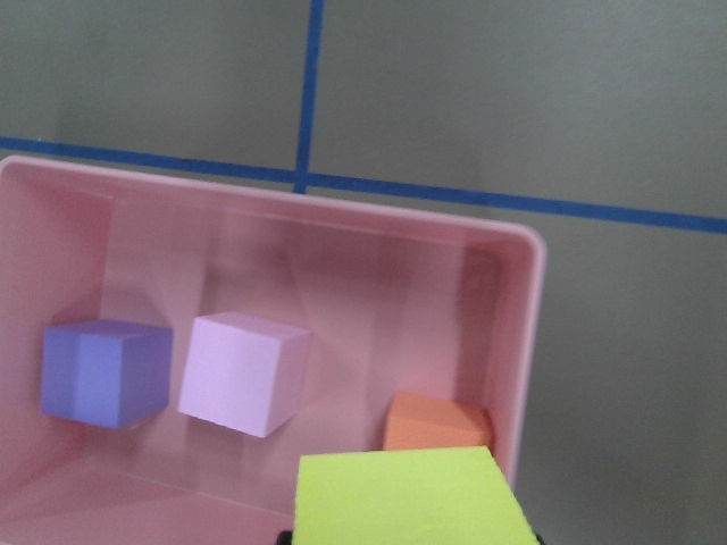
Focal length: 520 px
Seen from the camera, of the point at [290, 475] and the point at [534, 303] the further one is the point at [290, 475].
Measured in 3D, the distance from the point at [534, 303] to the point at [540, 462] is 156 mm.
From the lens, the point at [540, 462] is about 361 mm away.
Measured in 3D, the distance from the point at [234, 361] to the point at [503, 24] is 291 mm.
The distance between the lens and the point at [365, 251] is 379 mm.
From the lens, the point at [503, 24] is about 360 mm away.
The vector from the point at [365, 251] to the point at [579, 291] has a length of 150 mm.
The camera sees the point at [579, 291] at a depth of 354 mm.
